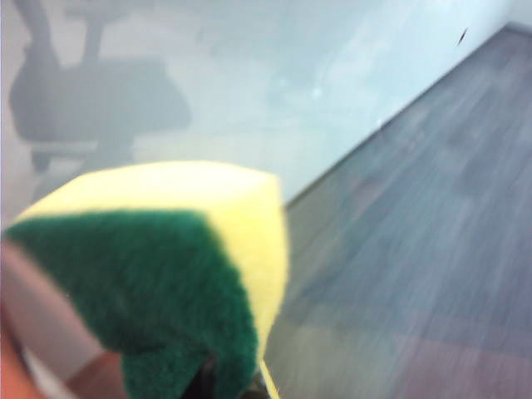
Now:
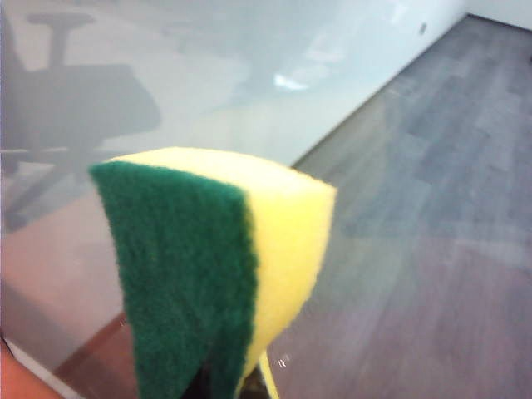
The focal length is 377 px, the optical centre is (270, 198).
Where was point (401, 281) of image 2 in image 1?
[443, 301]
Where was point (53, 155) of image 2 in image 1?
[84, 153]
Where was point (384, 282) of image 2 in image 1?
[424, 302]
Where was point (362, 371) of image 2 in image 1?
out of view
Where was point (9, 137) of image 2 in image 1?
[39, 132]
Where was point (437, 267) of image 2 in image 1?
[483, 287]
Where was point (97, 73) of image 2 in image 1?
[131, 70]
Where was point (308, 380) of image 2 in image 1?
out of view
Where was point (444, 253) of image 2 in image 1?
[489, 273]
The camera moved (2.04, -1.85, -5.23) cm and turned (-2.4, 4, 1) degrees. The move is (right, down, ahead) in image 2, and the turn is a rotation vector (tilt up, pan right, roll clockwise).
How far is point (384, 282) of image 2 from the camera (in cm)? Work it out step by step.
In image 1: (424, 302)
Lens distortion: small
Without the rotation = (424, 302) rotated by (2.4, -4, -1) degrees = (394, 280)
Disparity in x = 394 − 384 = 10 px
Pixels from centre = 394 − 270 = 124 px
Depth = (focal length × move right − pixels from centre × move ahead) / disparity = (377 × 2.04 − 124 × (-5.23)) / 10 = (769.08 − (-648.52)) / 10 = 1417.6 / 10 = 141.8 cm
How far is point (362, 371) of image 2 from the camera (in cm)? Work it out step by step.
In image 1: out of view, so can't triangulate
Depth ≈ 113.8 cm
